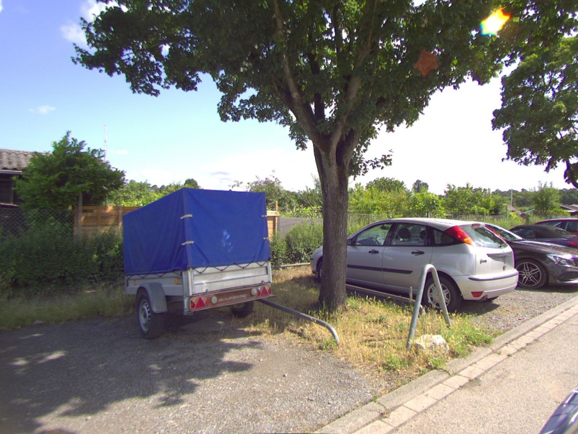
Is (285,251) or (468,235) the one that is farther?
(285,251)

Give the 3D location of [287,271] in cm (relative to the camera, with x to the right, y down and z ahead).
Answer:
(-3, 126, 867)

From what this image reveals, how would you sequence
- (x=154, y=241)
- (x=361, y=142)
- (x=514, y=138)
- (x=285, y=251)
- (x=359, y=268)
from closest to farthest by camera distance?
(x=154, y=241)
(x=361, y=142)
(x=359, y=268)
(x=285, y=251)
(x=514, y=138)

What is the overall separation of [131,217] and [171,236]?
1.43 meters

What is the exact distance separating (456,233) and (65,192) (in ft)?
25.5

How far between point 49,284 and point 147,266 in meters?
3.72

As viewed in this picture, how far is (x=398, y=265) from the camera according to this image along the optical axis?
20.4 ft

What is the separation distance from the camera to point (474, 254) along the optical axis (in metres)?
5.33

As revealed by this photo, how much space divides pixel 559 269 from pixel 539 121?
985cm

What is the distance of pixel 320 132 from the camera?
15.7 feet

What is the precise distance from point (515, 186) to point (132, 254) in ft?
143

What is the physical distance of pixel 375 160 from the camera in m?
5.66

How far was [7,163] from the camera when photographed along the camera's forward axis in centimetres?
869

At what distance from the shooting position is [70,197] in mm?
7902

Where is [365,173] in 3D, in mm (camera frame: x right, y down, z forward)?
(1390, -768, 6465)

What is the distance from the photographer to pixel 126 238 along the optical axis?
5.34 m

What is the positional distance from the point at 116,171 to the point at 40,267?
2.80m

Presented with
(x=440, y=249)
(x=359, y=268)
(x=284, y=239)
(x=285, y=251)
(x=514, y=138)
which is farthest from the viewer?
(x=514, y=138)

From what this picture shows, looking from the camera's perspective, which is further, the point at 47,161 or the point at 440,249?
the point at 47,161

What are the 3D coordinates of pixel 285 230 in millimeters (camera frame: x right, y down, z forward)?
(-104, 440, 12021)

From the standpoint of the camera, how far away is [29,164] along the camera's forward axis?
7.77 m

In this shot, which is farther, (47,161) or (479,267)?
(47,161)

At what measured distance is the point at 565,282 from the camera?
7301mm
